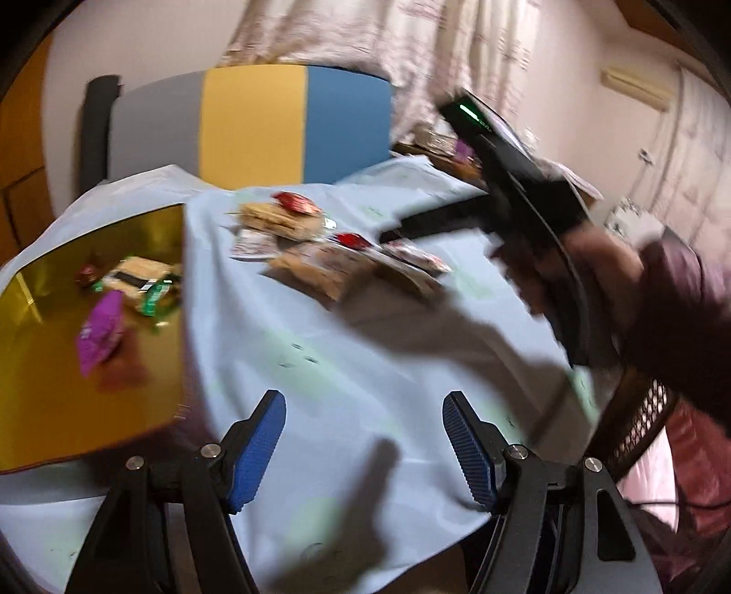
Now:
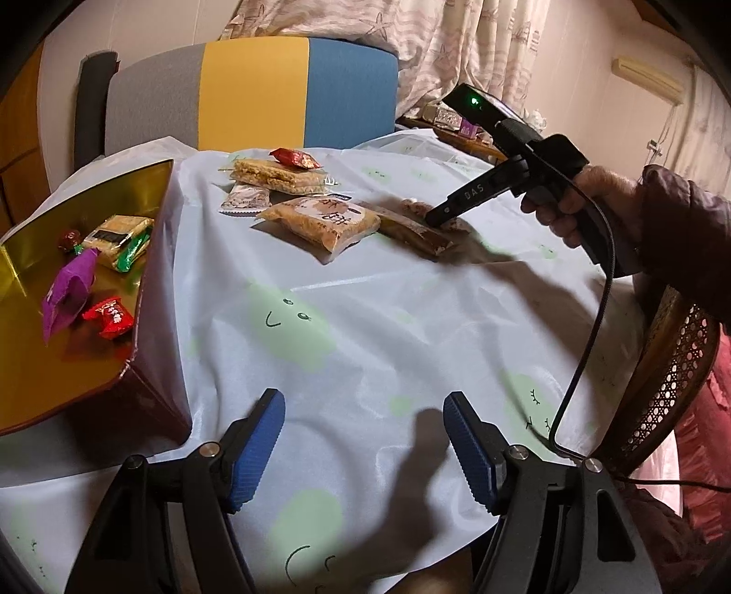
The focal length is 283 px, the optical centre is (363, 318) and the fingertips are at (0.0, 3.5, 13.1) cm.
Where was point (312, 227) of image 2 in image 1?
[316, 277]
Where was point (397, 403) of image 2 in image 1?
[389, 430]
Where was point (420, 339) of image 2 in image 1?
[408, 377]
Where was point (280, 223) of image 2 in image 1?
[287, 271]
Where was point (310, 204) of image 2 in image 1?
[313, 252]
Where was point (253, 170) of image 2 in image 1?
[259, 216]
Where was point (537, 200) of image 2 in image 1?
[509, 248]
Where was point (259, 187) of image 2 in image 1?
[265, 232]
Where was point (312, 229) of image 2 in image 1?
[315, 278]
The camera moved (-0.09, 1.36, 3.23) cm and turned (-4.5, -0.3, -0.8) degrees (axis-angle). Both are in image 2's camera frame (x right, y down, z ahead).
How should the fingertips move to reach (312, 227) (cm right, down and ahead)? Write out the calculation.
In image 1: (316, 277)
Lens distortion: too large to triangulate
Depth ≈ 20.1 cm
Right of the camera ≈ -3.8 cm
Down from the camera ≈ -6.8 cm
Offset = (right, down, depth) - fingertips = (-3.8, -6.8, 20.1) - (0.0, 3.5, 13.1) = (-3.8, -10.3, 7.0) cm
Would closing now pinch that exact spot? no
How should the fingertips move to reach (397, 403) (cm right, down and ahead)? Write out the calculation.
In image 1: (389, 430)
Lens distortion: small
Corrected for the turn = (389, 430) rotated by (4.5, 0.3, 0.8) degrees = (388, 405)
Parallax in x = 388 - 397 = -9 px, too small to triangulate
Depth ≈ 13.5 cm
Right of the camera ≈ 1.7 cm
Down from the camera ≈ 4.2 cm
Offset = (right, down, depth) - fingertips = (1.7, 4.2, 13.5) - (0.0, 3.5, 13.1) = (1.7, 0.7, 0.4) cm
Would closing now pinch that exact spot? yes
